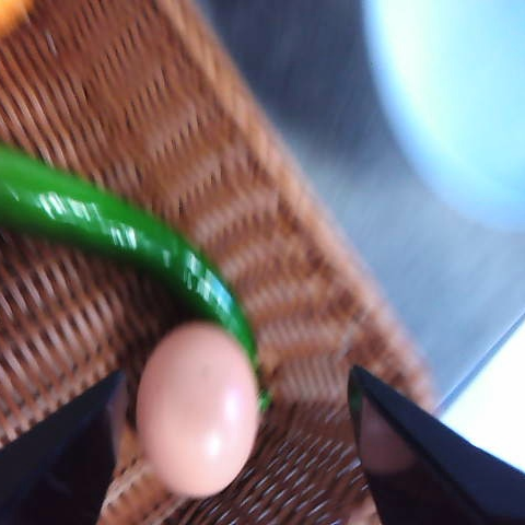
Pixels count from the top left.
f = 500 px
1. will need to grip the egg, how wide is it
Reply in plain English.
Looks like 4.4 cm.
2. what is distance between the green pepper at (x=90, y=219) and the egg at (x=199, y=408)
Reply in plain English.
Approximately 7.5 cm.
